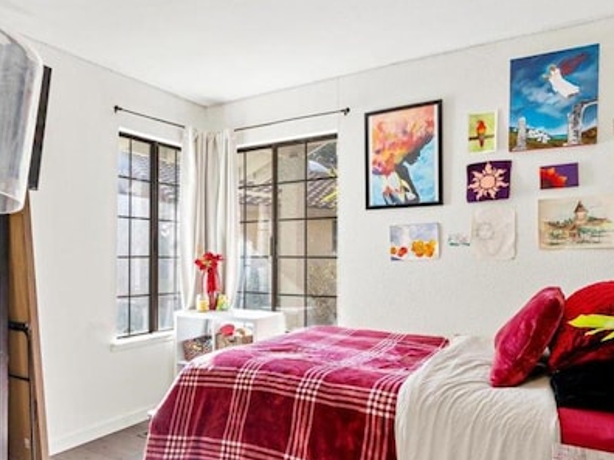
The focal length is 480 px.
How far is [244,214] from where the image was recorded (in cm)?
422

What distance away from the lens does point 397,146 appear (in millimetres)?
3463

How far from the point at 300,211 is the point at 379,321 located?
111cm

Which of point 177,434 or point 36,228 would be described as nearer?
point 177,434

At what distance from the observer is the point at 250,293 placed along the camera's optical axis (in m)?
4.15

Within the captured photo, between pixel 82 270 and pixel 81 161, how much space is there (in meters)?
0.73

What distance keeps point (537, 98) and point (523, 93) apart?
8 cm

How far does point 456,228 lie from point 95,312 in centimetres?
251

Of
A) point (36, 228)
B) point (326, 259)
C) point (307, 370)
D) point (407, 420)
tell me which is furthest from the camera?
point (326, 259)

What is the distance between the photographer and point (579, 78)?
2.95 metres

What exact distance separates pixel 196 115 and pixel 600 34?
293 centimetres

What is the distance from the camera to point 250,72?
352 cm

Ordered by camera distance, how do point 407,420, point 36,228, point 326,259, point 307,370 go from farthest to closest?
point 326,259
point 36,228
point 307,370
point 407,420

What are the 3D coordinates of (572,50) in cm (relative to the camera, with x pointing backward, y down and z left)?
(-298, -104, -153)

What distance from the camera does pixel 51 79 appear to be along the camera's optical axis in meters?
2.96

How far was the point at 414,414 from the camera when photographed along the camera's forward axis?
1.66 metres

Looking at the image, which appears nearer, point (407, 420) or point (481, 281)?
point (407, 420)

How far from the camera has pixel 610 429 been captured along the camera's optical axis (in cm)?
141

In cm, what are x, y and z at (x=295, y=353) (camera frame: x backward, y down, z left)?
(-232, 61, 6)

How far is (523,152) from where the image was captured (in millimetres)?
3089

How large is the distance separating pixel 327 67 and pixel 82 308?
2.39 meters

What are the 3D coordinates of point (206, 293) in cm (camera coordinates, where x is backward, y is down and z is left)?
(-384, 52, 82)

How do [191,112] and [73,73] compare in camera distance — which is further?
[191,112]
